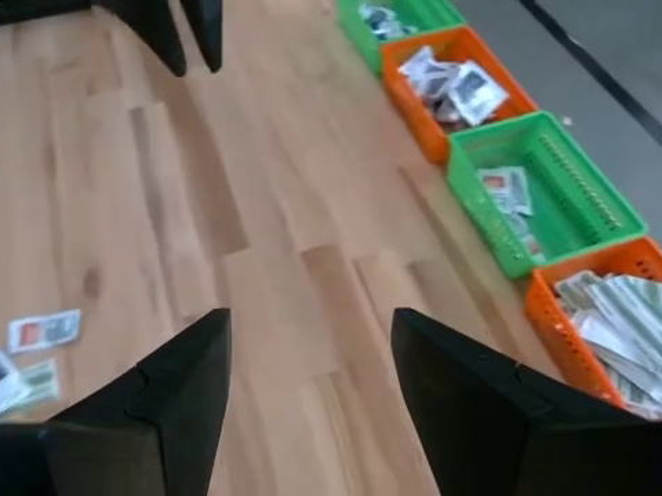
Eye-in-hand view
How far must I translate sideways so my jaws align with the green basket at pixel (585, 219)?
[a] right by 28.2 centimetres
[b] left by 28.2 centimetres
Answer: [a]
Depth of the green basket at pixel (585, 219) from the viewer?
[a] 4.5 centimetres
[b] 19.9 centimetres
[c] 9.4 centimetres
[d] 42.0 centimetres
Answer: [d]
